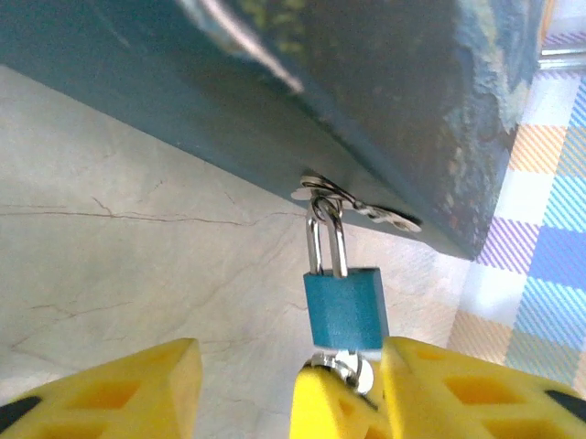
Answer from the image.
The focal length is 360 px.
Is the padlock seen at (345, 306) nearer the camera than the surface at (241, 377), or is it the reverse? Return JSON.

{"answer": "padlock seen at (345, 306)"}

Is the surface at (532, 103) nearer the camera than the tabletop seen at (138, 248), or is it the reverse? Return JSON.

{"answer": "tabletop seen at (138, 248)"}

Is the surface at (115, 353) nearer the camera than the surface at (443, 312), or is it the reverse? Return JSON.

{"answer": "surface at (115, 353)"}

